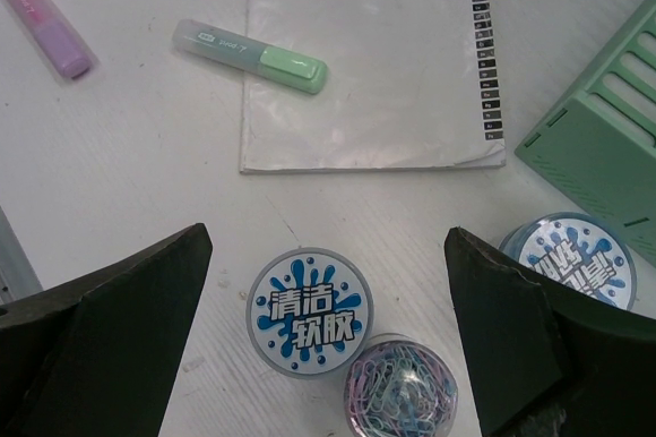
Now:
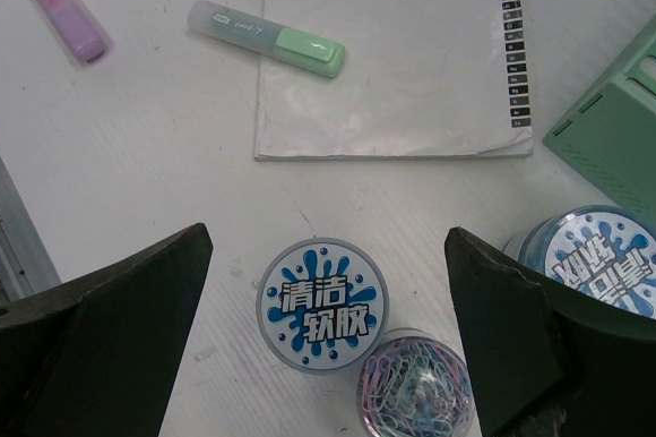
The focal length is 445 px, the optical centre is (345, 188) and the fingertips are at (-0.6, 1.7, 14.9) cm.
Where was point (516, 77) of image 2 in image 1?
[488, 92]
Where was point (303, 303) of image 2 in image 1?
[291, 311]
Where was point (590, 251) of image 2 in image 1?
[560, 255]
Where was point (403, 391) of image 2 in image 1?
[388, 393]
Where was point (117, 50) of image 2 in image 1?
[101, 67]
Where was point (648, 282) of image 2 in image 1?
[612, 283]
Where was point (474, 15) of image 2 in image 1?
[448, 34]
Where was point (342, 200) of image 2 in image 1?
[325, 212]
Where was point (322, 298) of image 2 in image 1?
[310, 305]
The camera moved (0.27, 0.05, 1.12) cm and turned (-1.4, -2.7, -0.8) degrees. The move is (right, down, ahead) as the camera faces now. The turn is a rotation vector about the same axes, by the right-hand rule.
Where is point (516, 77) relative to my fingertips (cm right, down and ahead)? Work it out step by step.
Match in image 1: (488, 92)
Lens distortion: small
Without the rotation = (488, 92) rotated by (1.4, 2.7, 0.8) degrees = (514, 81)
Disparity in y = 81 − 77 = 4 px, too small to triangulate
Depth by eye ≈ 29.1 cm
Right of the camera = (x − centre x) × depth ÷ focal length = (516 − 345) × 29.1 ÷ 445 = 11.2 cm
Down from the camera = (y − centre y) × depth ÷ focal length = (77 − 188) × 29.1 ÷ 445 = -7.3 cm
From the fingertips = (right, down, depth) − fingertips = (11.2, -7.3, 29.1) − (-0.6, 1.7, 14.9) = (11.8, -9.0, 14.2) cm
Between the fingers? no
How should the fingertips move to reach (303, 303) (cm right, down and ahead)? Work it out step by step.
Match in image 1: (291, 311)
Lens distortion: small
Without the rotation = (291, 311) rotated by (1.4, 2.7, 0.8) degrees = (311, 298)
Disparity in x = 311 − 303 = 8 px, too small to triangulate
Depth by eye ≈ 21.1 cm
Right of the camera = (x − centre x) × depth ÷ focal length = (303 − 345) × 21.1 ÷ 445 = -2.0 cm
Down from the camera = (y − centre y) × depth ÷ focal length = (303 − 188) × 21.1 ÷ 445 = 5.5 cm
From the fingertips = (right, down, depth) − fingertips = (-2.0, 5.5, 21.1) − (-0.6, 1.7, 14.9) = (-1.4, 3.8, 6.2) cm
Between the fingers? no
